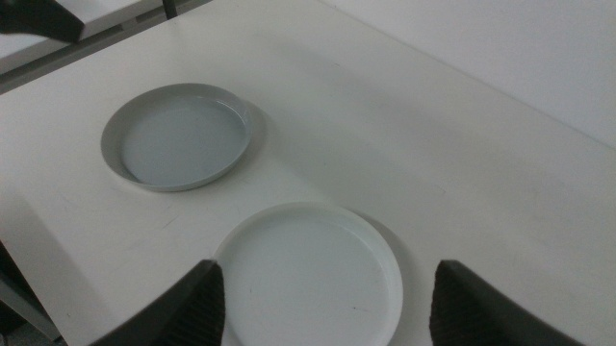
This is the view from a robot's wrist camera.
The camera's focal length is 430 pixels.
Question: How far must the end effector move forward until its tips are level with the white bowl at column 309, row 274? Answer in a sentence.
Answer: Ignoring sideways offset, the white bowl at column 309, row 274 is ahead of the fingertips along the gripper's pointing direction by 27.4 cm.

